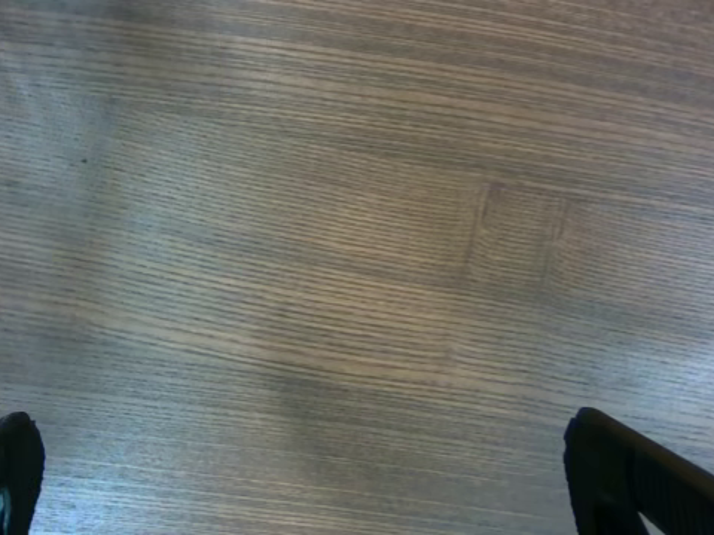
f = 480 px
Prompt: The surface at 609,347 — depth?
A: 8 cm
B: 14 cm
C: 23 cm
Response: C

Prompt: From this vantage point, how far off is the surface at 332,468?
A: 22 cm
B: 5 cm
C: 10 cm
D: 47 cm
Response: A

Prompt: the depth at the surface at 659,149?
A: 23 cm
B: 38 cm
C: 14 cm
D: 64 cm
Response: A

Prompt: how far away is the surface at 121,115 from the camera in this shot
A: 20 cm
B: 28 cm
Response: A

